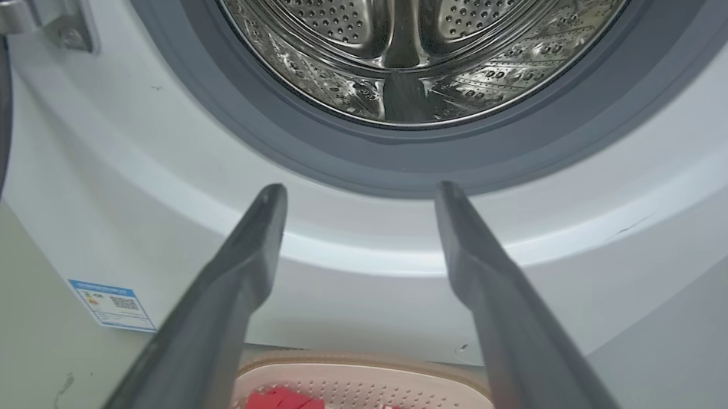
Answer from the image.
Query: Estimate the distance that separates point (427, 31) and the steel drum at (408, 5).
Result: About 2.0 inches, straight-line.
Query: camera to the steel drum at (408, 5) distance pls
Result: About 21.7 inches from the camera.
Query: depth from camera for the blue label at (109, 304)
Result: 17.1 inches.
Query: Could you estimate how far point (359, 11) is from the camera?
Result: About 22.4 inches.
Query: what is distance of point (427, 31) to the camera
Result: It's 22.8 inches away.
